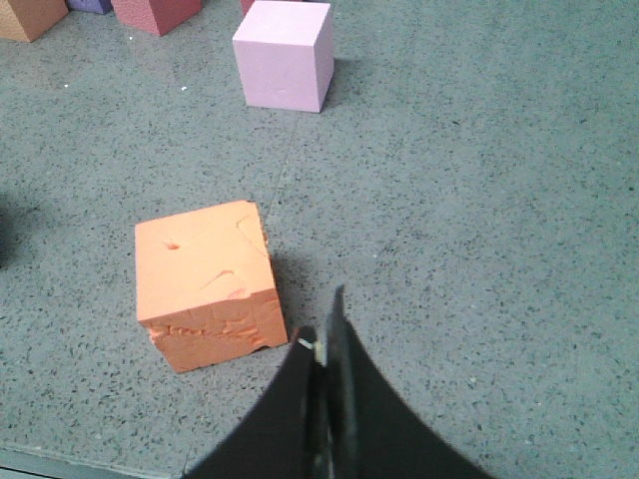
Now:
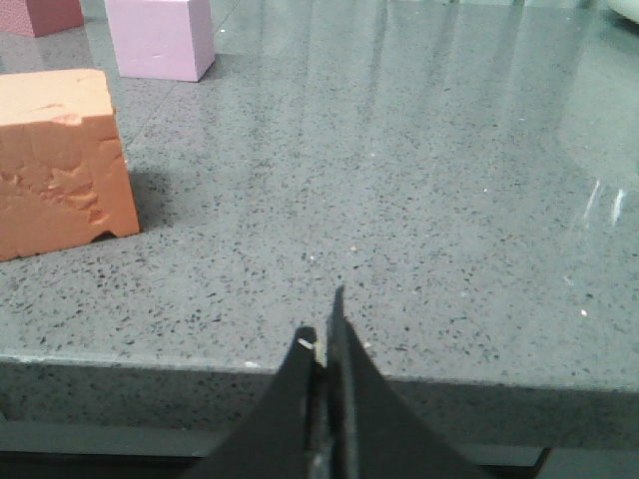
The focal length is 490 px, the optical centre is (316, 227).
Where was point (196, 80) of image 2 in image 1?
[318, 111]
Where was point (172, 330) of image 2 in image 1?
hidden
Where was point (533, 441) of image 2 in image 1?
out of view
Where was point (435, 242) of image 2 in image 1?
[551, 376]
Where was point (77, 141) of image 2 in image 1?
[246, 305]
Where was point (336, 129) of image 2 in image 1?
[459, 193]
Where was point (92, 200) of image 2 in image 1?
[254, 332]
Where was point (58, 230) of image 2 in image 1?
[228, 351]
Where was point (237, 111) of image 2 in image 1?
[359, 161]
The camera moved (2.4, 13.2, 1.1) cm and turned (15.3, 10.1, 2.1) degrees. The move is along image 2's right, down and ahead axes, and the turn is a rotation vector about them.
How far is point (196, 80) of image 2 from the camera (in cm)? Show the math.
Same point in image 1: (318, 111)
Lens distortion: small
With the camera's turn undone = (318, 111) rotated by (-15.3, -10.1, -2.1) degrees = (230, 245)
Parallax in y = 245 - 80 = 165 px
Pixels from centre = 245 - 227 = 18 px
Depth = (focal length · move down - pixels from centre · move ahead) / parallax = (490 · 13.2 - 18 · 1.1) / 165 = (6468 - 19.8) / 165 = 6448.2 / 165 = 39.1 cm
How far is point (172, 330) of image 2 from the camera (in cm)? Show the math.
Same point in image 1: hidden, so can't triangulate
Depth by eye ≈ 18.3 cm
